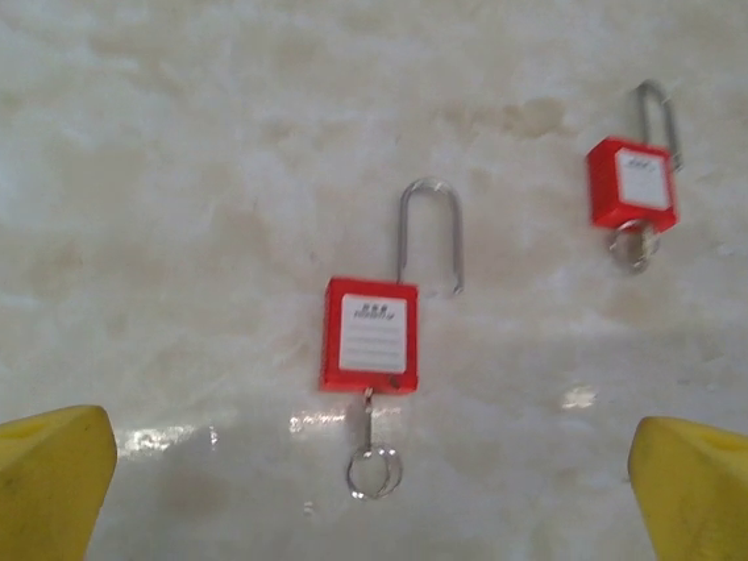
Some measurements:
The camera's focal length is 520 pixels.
Left or right of the gripper: the padlock seen at (631, 171)?
I'm going with right.
Are the gripper and the label seen at (373, 336) aligned to within 31 millimetres?
no
